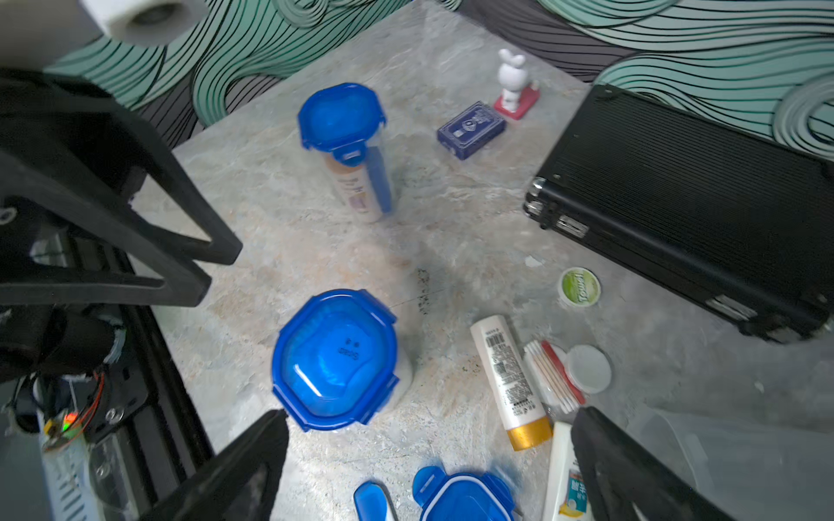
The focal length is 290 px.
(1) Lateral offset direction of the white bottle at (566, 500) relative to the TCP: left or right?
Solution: Right, judging by the image.
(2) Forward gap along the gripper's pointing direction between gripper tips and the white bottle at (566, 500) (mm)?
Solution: It's 90 millimetres.
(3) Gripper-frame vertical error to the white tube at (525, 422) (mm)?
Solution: Move 172 millimetres down.
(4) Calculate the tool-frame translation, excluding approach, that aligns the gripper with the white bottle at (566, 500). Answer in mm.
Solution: You'd move 131 millimetres right and 226 millimetres down.
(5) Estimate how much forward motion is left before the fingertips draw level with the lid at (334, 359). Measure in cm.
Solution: That'd be 8.6 centimetres.
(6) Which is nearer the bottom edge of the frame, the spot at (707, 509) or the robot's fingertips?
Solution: The spot at (707, 509) is closer to the bottom edge than the robot's fingertips.
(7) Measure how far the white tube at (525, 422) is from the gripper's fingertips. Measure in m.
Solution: The gap is 0.234 metres.
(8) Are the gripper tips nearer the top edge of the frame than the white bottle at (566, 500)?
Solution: Yes.
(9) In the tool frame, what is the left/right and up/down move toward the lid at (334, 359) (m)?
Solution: Go 0.062 metres left and 0.058 metres down.
